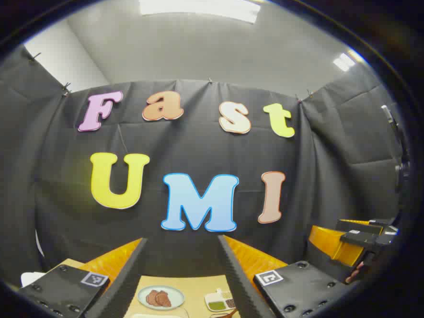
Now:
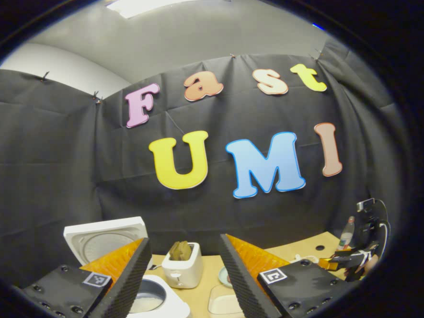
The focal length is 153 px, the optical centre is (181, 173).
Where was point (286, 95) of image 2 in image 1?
[245, 135]
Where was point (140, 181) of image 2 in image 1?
[75, 189]
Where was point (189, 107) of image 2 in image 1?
[141, 126]
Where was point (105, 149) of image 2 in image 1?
[52, 147]
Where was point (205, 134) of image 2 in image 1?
[147, 159]
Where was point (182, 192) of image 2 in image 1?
[112, 210]
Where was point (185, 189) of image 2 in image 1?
[114, 209]
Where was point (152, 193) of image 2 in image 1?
[84, 203]
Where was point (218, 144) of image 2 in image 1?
[158, 172]
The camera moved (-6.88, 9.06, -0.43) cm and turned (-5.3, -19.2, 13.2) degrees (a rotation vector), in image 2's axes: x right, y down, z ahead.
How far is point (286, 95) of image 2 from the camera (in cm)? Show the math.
Same point in image 1: (245, 135)
Lens distortion: too large to triangulate
Estimated depth ≈ 57.3 cm
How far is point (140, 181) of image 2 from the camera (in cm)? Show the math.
Same point in image 1: (75, 189)
Lens distortion: too large to triangulate
Estimated depth ≈ 92.0 cm
